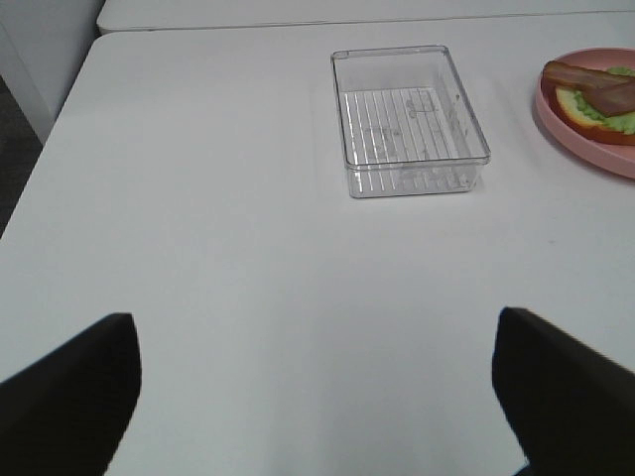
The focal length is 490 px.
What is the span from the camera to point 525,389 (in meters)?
0.11

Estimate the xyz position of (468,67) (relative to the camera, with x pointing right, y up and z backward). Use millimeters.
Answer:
(192, 187, -619)

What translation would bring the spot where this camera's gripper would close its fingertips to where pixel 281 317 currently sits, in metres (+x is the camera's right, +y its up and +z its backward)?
(-0.028, -0.050, -0.274)

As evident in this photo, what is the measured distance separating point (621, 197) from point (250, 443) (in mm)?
404

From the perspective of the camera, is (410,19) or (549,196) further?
(410,19)

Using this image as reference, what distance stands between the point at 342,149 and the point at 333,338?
0.20 meters

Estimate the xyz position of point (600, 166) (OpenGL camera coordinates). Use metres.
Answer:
(0.281, 0.050, -0.488)

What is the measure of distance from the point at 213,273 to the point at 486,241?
244 millimetres

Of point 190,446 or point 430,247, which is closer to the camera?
point 190,446

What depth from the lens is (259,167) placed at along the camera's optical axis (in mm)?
510

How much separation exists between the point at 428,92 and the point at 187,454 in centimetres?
45.7

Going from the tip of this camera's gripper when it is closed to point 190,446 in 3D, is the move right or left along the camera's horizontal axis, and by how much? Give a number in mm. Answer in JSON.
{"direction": "left", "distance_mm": 84}

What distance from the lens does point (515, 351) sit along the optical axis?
4.33 inches

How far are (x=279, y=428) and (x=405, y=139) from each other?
1.072ft

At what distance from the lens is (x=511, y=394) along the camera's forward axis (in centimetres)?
11.2

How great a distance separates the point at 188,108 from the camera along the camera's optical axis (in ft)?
1.89

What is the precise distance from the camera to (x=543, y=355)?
98 mm

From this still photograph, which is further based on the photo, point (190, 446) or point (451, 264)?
point (451, 264)

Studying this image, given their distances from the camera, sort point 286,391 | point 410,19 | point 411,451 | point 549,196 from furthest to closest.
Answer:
1. point 410,19
2. point 549,196
3. point 286,391
4. point 411,451

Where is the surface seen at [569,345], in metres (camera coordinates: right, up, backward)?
(0.050, -0.025, -0.097)

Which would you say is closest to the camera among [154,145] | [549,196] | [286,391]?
[286,391]

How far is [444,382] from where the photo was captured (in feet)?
1.18

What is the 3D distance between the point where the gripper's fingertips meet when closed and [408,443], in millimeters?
251

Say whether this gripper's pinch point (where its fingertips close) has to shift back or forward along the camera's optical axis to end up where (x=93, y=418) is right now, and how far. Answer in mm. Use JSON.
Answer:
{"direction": "back", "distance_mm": 23}

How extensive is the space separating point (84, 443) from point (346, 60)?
1.730 feet

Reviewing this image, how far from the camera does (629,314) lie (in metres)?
0.39

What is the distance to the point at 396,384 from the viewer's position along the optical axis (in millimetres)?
358
